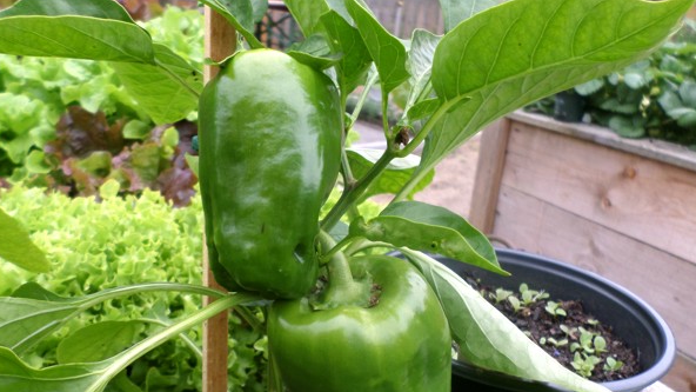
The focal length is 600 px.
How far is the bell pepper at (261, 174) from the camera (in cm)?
27.3
